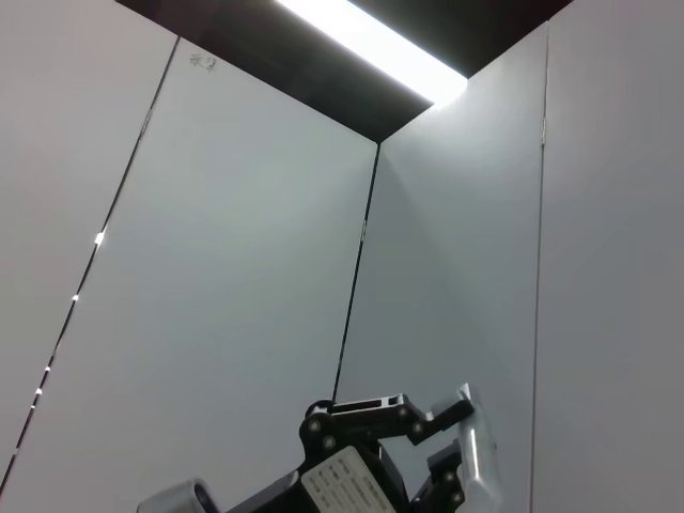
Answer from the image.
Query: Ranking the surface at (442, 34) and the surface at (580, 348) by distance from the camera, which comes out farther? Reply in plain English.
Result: The surface at (442, 34), I'd say.
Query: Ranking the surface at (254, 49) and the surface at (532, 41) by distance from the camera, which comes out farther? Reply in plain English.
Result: The surface at (254, 49), I'd say.
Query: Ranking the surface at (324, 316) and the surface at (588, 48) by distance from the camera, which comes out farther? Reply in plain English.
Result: The surface at (324, 316), I'd say.
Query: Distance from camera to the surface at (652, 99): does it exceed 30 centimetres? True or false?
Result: true
